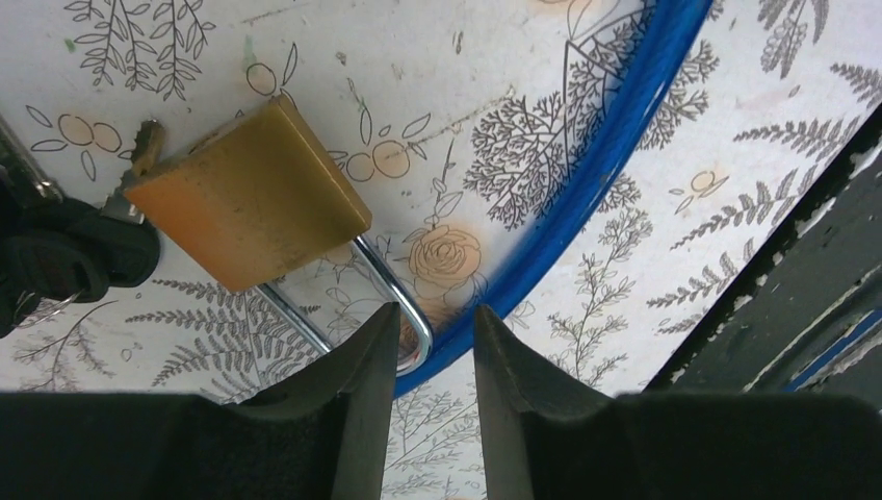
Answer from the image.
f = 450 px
### On the horizontal interval spanning the centers of the key @ [53, 266] and the padlock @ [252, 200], which end, right or left, is the key @ [53, 266] at?
left

### If the wrist camera were rolled a half turn about its viewing axis before the shot, which side of the padlock would the key @ [53, 266] appear on, left or right?
right

